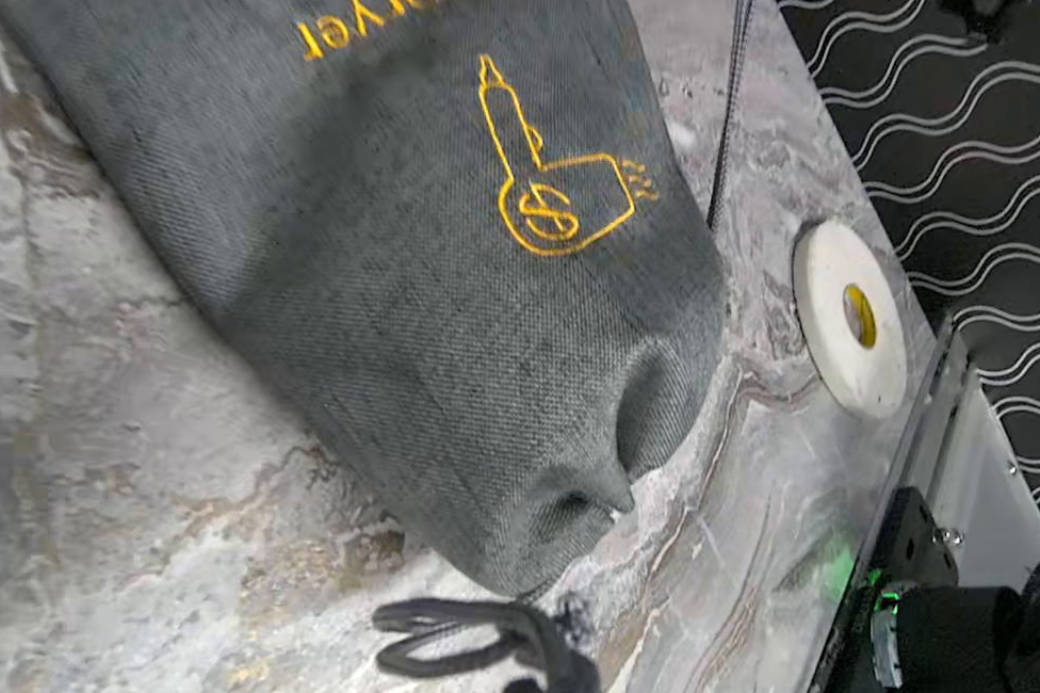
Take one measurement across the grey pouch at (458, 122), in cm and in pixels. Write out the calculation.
Actual size: about 17.5 cm
Opposite edges: (198, 303), (626, 7)
Size in the image = sqrt((626 - 198)^2 + (303 - 7)^2) = 520 px
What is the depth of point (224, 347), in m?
0.20
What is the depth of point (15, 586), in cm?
15.9
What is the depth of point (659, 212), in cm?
22.8
